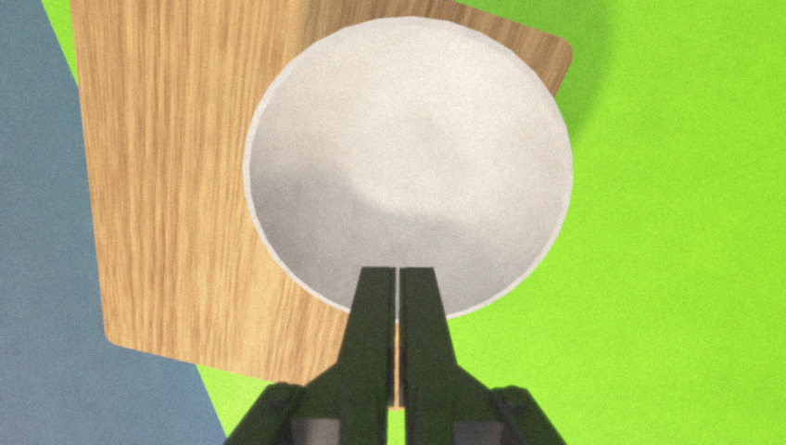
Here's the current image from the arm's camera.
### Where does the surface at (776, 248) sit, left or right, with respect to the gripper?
right

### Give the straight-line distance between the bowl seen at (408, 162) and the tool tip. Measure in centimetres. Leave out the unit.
10.8

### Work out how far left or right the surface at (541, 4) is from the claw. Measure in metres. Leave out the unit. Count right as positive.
+0.067

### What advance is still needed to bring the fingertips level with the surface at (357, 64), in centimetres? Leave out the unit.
8.6

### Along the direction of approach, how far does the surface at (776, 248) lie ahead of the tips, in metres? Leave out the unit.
0.106

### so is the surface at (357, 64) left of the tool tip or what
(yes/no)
yes

